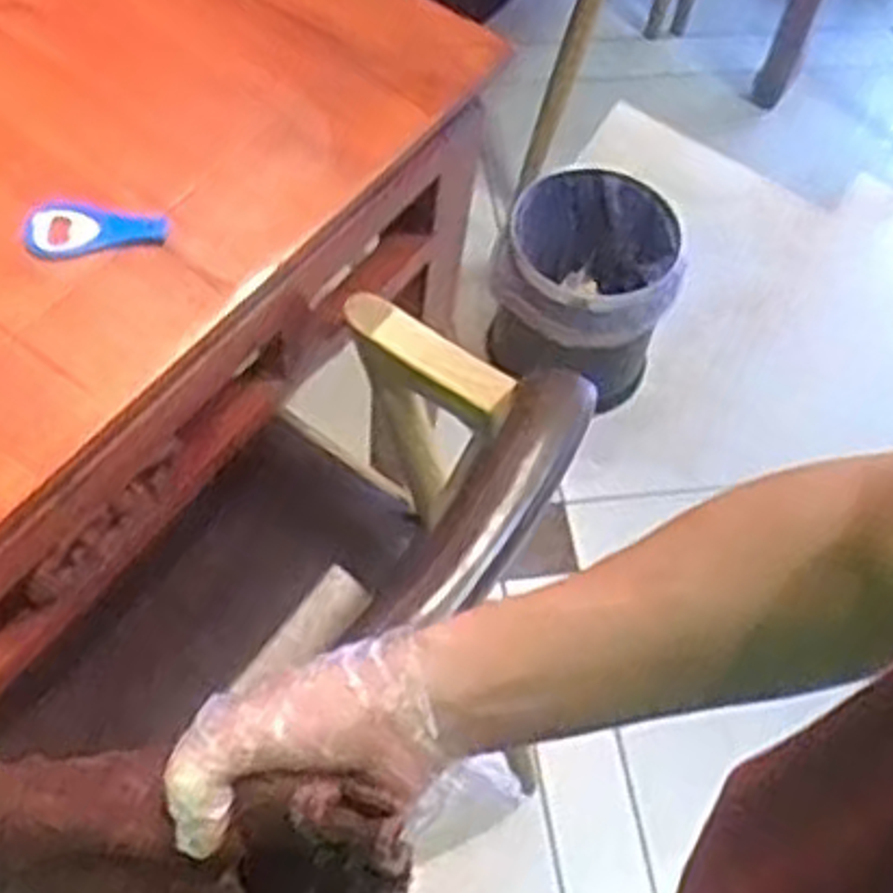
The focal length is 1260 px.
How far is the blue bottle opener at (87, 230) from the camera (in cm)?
84.5
